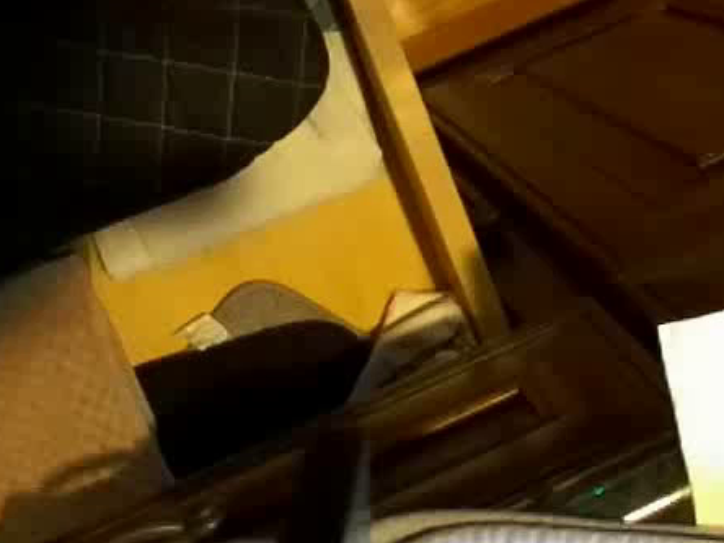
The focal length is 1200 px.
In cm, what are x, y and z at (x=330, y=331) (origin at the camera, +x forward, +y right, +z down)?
(72.4, -1.8, 3.7)

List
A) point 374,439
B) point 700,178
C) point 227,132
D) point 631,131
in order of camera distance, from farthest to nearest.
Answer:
point 631,131, point 700,178, point 227,132, point 374,439

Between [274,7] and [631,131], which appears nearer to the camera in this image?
[274,7]

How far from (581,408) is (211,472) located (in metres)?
0.210

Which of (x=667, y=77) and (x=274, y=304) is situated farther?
(x=667, y=77)

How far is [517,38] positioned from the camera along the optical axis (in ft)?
4.006

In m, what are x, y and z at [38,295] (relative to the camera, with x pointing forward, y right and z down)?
(0.671, -0.176, 0.014)

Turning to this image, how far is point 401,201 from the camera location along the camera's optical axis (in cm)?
71.0

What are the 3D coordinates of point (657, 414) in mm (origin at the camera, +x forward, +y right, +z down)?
(490, 124, 60)

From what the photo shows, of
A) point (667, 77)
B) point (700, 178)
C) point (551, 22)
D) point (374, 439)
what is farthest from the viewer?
point (551, 22)

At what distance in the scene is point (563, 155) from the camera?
843 mm

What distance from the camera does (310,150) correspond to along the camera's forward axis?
0.678 metres

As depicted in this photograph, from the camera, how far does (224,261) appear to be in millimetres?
710

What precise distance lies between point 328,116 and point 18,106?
0.161 m

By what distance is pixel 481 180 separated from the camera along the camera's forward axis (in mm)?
886

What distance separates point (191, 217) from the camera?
68.5 centimetres

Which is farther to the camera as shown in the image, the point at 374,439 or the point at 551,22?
the point at 551,22

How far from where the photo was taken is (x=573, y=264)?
0.703 meters

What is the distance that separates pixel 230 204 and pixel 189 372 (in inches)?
4.25

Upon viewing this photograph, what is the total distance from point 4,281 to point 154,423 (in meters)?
0.117

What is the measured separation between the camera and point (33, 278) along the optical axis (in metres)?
0.668

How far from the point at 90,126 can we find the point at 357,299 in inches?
7.41

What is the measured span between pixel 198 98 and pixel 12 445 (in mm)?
223
